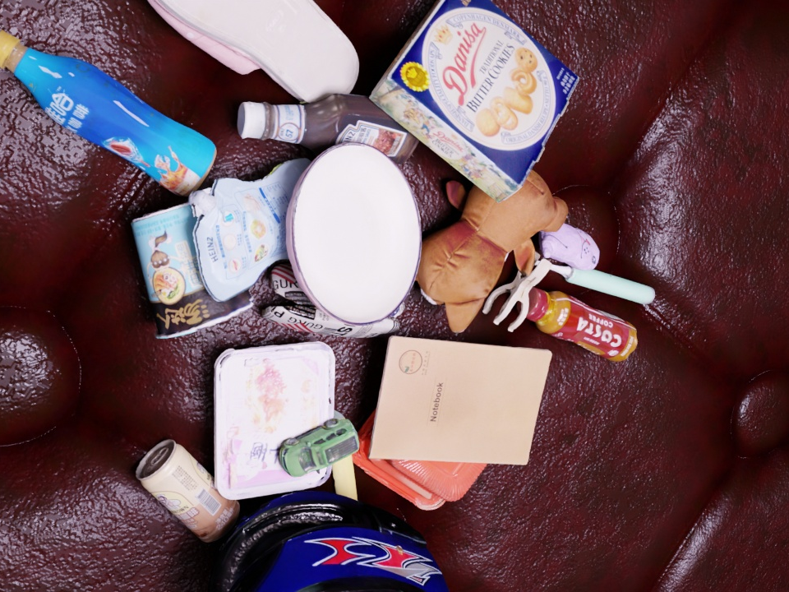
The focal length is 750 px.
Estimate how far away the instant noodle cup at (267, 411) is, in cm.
85.3
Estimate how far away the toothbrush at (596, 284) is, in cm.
99.8
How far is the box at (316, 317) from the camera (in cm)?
85.5
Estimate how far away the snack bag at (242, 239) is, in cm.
76.3
